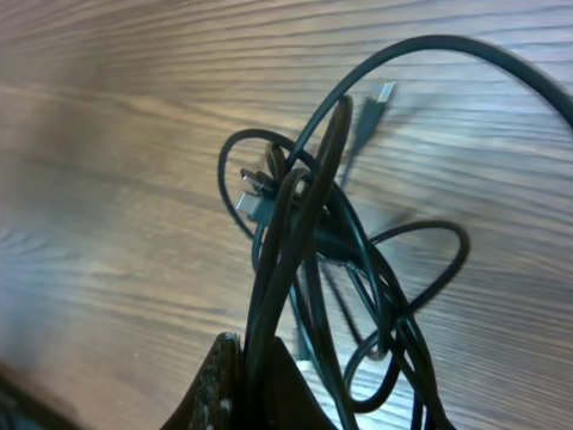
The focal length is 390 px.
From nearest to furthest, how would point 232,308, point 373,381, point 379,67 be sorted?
point 379,67 → point 373,381 → point 232,308

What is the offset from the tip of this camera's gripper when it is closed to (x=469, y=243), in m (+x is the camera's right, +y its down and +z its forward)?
(0.117, -0.017, 0.147)

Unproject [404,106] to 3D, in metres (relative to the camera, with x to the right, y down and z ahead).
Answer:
(0.073, -0.067, 0.246)

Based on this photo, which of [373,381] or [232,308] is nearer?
[373,381]

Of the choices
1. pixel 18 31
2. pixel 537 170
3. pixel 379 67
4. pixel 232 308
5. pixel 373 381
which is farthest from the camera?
pixel 18 31

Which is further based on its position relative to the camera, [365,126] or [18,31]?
[18,31]

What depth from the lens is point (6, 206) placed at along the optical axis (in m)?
0.424

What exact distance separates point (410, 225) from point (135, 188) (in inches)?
9.26

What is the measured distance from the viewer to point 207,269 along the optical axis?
322 mm

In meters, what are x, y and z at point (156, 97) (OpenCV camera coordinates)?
(-0.110, -0.100, 0.320)

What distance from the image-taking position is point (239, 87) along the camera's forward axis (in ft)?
0.948

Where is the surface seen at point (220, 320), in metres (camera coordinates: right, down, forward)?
(-0.056, 0.089, 0.323)

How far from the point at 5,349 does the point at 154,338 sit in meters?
0.259

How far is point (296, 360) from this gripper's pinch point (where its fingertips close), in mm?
218

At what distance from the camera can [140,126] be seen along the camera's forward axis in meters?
0.331

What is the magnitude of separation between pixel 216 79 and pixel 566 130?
227mm

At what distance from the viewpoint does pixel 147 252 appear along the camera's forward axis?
346 millimetres

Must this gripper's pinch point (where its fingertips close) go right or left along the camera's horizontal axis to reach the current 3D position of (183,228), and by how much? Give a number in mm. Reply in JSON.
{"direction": "left", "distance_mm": 82}

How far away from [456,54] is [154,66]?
0.750 feet

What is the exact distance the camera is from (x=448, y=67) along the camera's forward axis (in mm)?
234

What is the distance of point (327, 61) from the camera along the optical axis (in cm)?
26.1

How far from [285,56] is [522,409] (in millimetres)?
271

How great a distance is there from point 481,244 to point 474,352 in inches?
2.73

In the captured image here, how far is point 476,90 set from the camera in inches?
9.05

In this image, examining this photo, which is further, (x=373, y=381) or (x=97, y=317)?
(x=97, y=317)

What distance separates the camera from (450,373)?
0.840ft

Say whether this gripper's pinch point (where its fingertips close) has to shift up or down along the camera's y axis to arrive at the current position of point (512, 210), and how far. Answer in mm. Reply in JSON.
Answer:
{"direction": "up", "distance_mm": 37}
